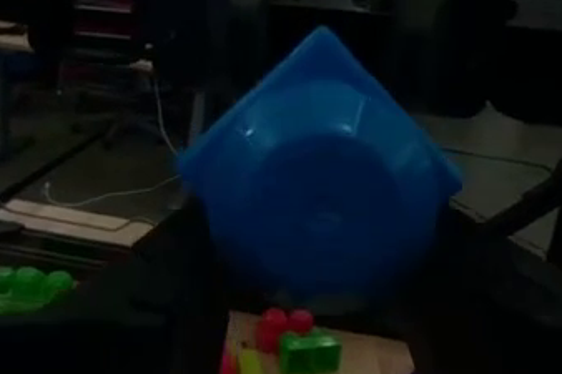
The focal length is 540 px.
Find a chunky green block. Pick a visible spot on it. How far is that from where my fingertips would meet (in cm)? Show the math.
Where the fingertips would meet: pixel (316, 208), depth ≈ 11.0 cm
Chunky green block: pixel (308, 353), depth ≈ 56.3 cm
Ahead = object depth − fingertip depth = 56.3 − 11.0 = 45.3 cm
Right of the fingertips ≈ 3.4 cm
Down from the fingertips ≈ 23.1 cm
Distance = √(ahead² + right² + down²) = √(45.3² + 3.4² + 23.1²) = 51.0 cm
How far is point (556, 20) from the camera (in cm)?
14.5
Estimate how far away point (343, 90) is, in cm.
8.2
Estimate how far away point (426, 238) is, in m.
0.080
